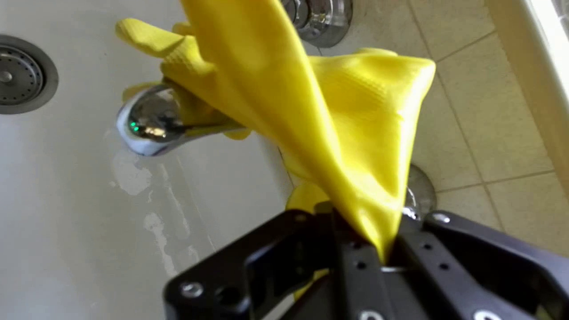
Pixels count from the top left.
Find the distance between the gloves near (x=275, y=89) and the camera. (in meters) 0.109 m.
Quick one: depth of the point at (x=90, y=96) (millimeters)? It's roughly 473 mm from the lens.
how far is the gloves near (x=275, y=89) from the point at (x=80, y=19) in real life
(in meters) 0.522 m or so.
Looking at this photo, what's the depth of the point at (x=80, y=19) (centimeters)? Somewhere near 48.8 cm.
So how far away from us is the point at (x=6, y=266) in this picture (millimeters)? Maybe 377 mm.
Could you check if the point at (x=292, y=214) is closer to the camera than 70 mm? nope
